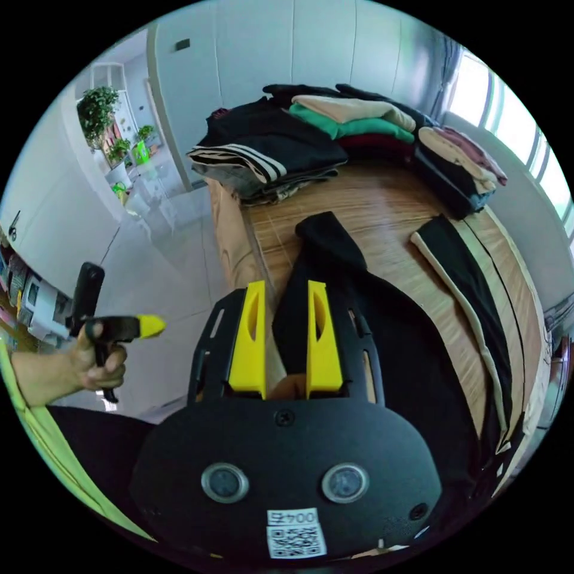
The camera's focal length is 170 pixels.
- How far back from the lens is the bed located at x=382, y=209? Reply in plain English.
- It's about 14.1 in away.
- Work out how far pixel x=434, y=313 is from the bed located at x=382, y=209. Reply in plain English.
- ~10.8 in
- Would you say pixel x=434, y=313 or pixel x=359, y=412 is farther from the camera? Reply in plain English.
- Pixel x=434, y=313 is further away.
- Is the pants located at x=382, y=335 at a shallower depth than pixel x=253, y=258? Reply YES or NO.
- YES
- If you stretched a string from pixel x=359, y=412 straight to the pants located at x=382, y=335, how long would it be? Reply in plain English.
- My estimate is 8.2 in.
